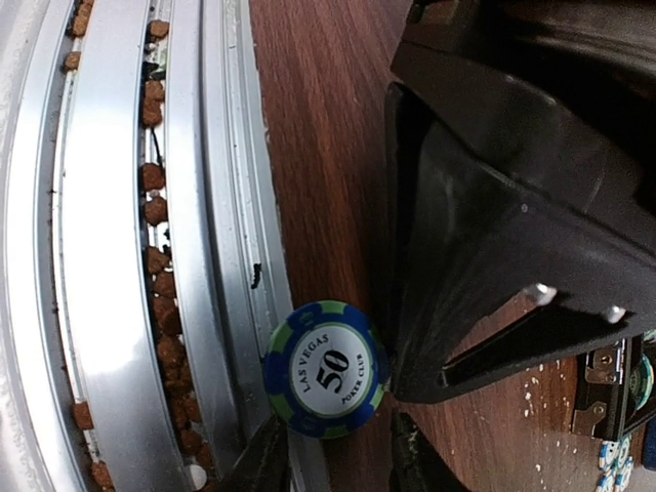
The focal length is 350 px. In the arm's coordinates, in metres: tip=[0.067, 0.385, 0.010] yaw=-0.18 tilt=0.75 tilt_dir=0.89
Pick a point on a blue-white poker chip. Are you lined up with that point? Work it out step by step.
Blue-white poker chip: at (326, 371)
Going straight down, the gripper lands at: (338, 429)
Error right in the picture ≈ -0.006 m
Error up in the picture ≈ 0.019 m
Picture right, in the arm's axes = (cos(yaw), sin(yaw)) = (cos(-0.18), sin(-0.18)) = (0.984, -0.179)
Picture up, in the arm's axes = (-sin(yaw), cos(yaw)) = (0.179, 0.984)
Move = error right × picture right + error up × picture up = -0.006 × (0.984, -0.179) + 0.019 × (0.179, 0.984) = (-0.003, 0.020) m
Goal = tip + move = (0.067, 0.385) + (-0.003, 0.020) = (0.064, 0.405) m
Length of the move = √((-0.003)² + 0.020²) = 0.02022 m
Lined up (within 0.02 m)? 0.02022 ≥ 0.02, so no
